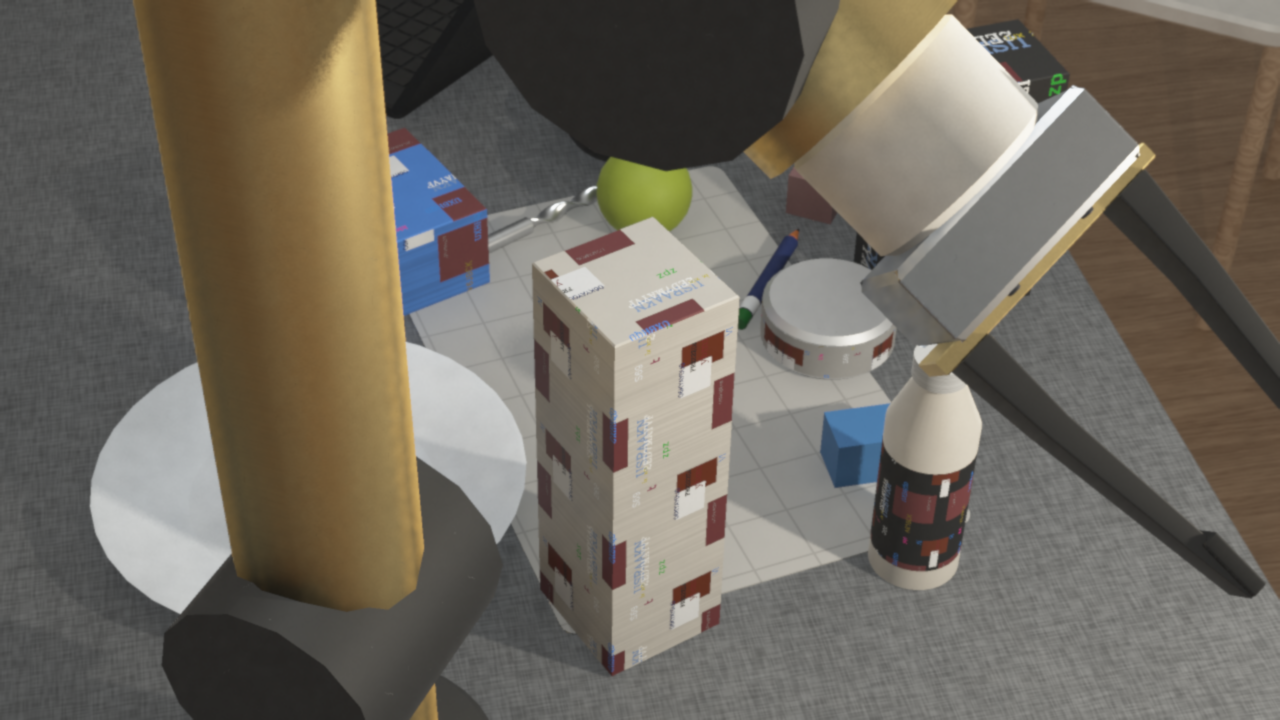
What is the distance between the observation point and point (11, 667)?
1.07m

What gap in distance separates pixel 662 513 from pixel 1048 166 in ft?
1.41

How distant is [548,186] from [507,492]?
321 millimetres

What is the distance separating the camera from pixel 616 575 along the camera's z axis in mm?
1019

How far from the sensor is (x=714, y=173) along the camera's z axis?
141.5 centimetres

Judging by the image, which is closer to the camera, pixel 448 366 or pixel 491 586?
pixel 491 586

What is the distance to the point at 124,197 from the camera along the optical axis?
138.5 centimetres

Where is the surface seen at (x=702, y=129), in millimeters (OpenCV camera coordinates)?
(19, -69, 604)

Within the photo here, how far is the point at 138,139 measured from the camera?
1437mm

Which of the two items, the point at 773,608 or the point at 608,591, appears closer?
the point at 608,591

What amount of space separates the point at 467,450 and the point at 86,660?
246mm

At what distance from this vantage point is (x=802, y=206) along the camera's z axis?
4.505 feet

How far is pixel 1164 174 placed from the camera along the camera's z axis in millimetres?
2919

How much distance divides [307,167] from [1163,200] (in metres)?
0.29

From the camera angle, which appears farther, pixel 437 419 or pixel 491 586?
pixel 437 419

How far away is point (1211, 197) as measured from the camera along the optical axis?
2879 mm

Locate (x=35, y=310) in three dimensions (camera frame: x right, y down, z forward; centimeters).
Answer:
(-38.6, -3.2, 129.2)
